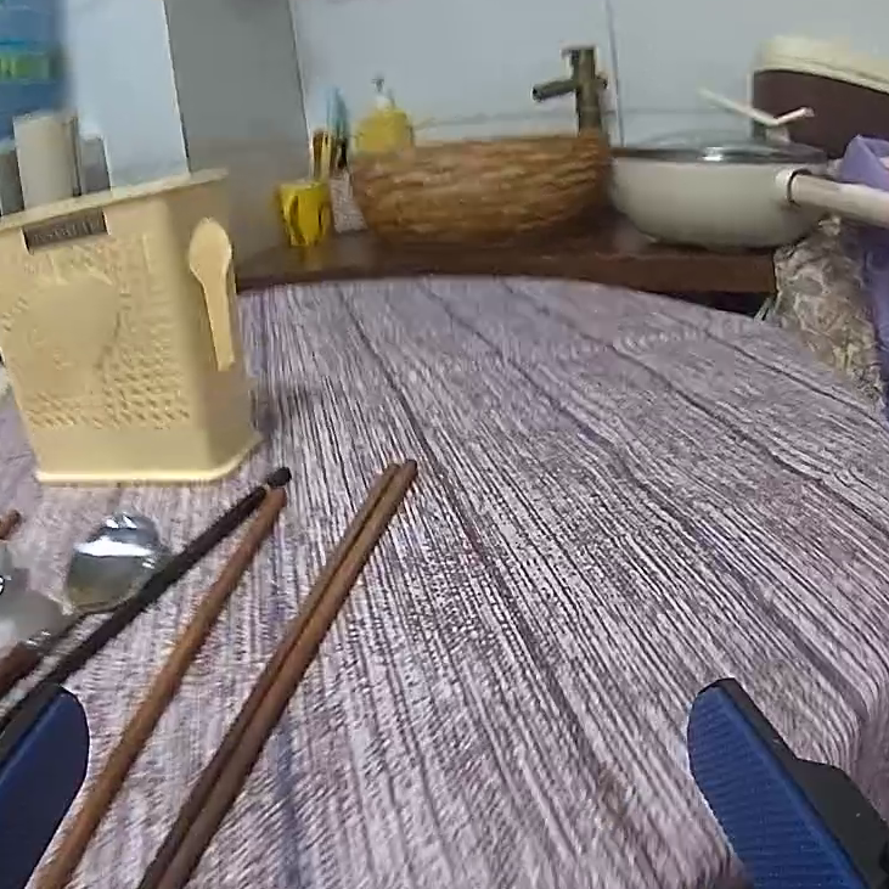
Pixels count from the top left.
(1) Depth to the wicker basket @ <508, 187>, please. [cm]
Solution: 88 centimeters
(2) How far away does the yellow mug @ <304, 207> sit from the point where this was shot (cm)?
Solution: 123 centimeters
